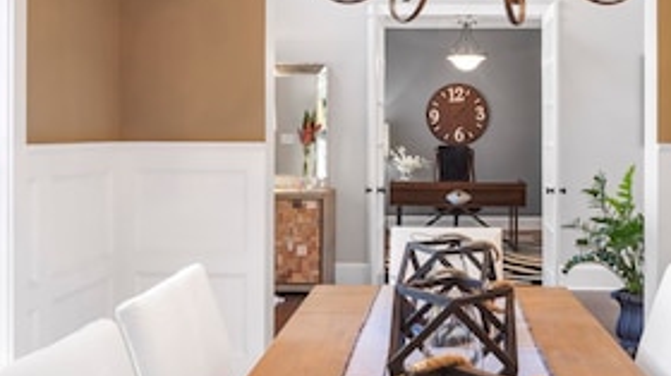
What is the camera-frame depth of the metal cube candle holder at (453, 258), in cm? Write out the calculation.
Opposite edges: (402, 258), (501, 257)
True size across the view ≈ 24.8 cm
Size in the image = √((501 − 402)² + (258 − 257)²) = 99 px
Focal length ≈ 780 px
Depth = focal length × true size / size in the image = 780 × 24.8 / 99 = 195.4 cm
